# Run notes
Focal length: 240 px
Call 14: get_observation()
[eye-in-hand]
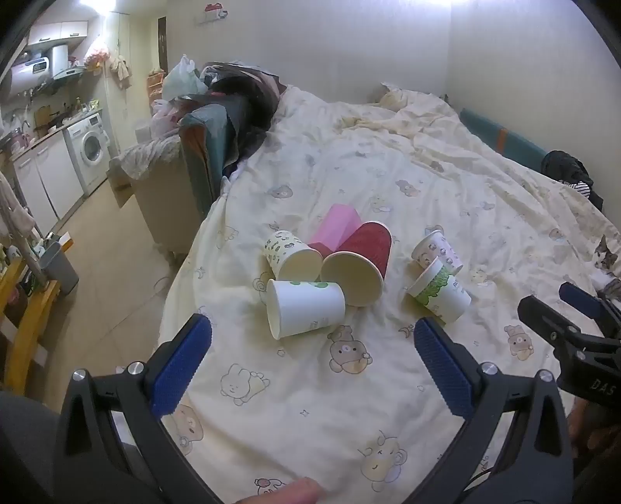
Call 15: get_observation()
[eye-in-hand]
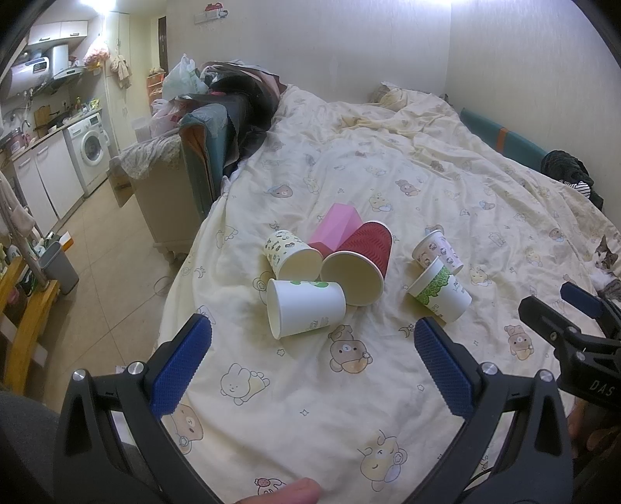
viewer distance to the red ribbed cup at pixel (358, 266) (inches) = 11.1
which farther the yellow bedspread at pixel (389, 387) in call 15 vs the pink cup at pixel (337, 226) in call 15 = pink cup
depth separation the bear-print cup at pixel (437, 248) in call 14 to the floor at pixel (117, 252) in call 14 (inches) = 28.0
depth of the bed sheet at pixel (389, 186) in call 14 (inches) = 22.1
